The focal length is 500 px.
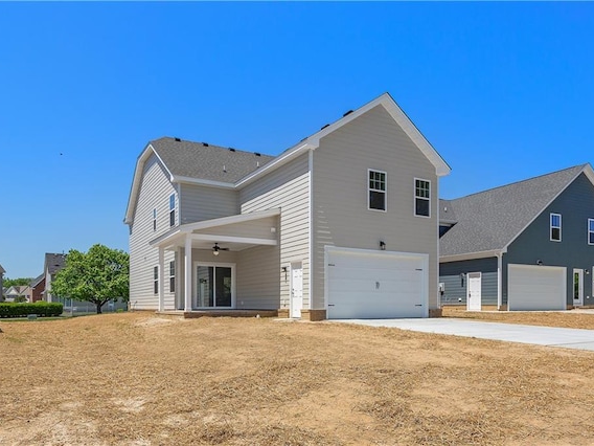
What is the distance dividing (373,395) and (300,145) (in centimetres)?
1136

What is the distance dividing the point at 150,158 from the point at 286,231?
10.8m

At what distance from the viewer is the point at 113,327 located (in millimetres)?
15902

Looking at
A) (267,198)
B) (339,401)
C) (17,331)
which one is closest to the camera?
(339,401)

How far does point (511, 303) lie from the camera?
83.1 ft

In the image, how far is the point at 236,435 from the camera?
5.12 metres

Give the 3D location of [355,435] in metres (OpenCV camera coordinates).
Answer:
(0.59, 2.15, 5.10)

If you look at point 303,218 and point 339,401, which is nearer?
point 339,401

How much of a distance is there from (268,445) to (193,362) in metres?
4.05

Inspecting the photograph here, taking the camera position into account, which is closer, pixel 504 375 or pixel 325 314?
pixel 504 375

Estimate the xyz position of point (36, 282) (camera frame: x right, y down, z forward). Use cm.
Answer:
(-3983, 901, 7719)

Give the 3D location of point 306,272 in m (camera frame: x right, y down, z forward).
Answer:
(0.32, 1.59, 16.08)

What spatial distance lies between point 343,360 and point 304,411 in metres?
2.32

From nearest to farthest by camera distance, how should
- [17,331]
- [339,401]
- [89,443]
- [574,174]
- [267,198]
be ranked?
1. [89,443]
2. [339,401]
3. [17,331]
4. [267,198]
5. [574,174]

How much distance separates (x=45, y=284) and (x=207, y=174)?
5692 centimetres

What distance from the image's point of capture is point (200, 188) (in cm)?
2132

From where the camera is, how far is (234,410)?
19.2 ft

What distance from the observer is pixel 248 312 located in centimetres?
1743

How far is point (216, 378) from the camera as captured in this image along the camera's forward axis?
7359 mm

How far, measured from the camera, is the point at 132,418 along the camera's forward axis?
570 cm

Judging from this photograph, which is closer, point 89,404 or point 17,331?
point 89,404

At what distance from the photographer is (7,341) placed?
474 inches

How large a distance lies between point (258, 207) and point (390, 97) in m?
6.54
